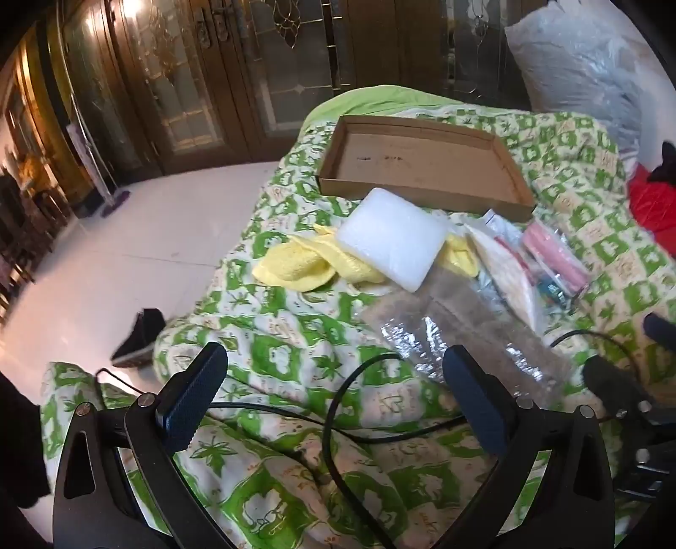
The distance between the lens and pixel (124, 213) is 59.6 in.
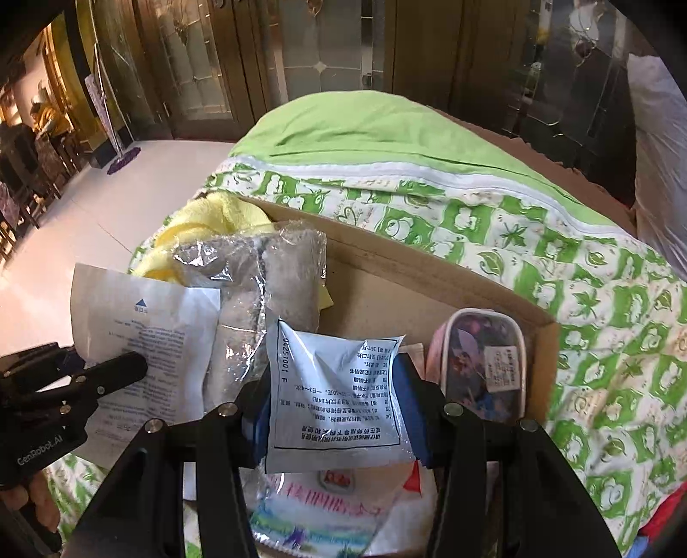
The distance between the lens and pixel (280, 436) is 3.4 in.
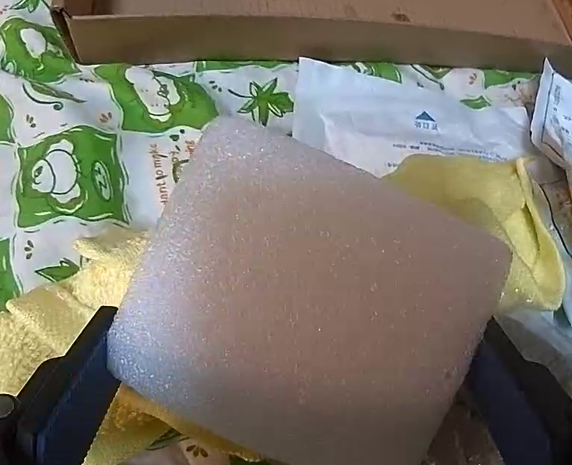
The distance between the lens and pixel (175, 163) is 6.1 in.
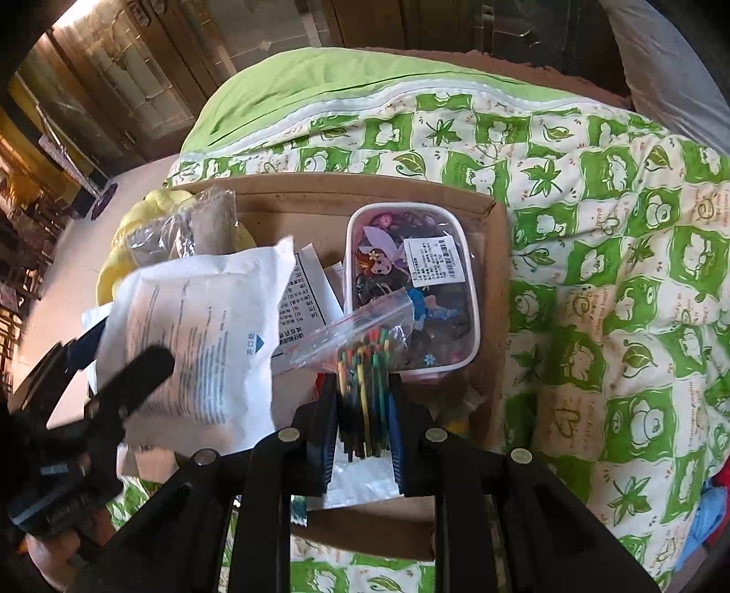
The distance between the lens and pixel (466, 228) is 6.4 in.
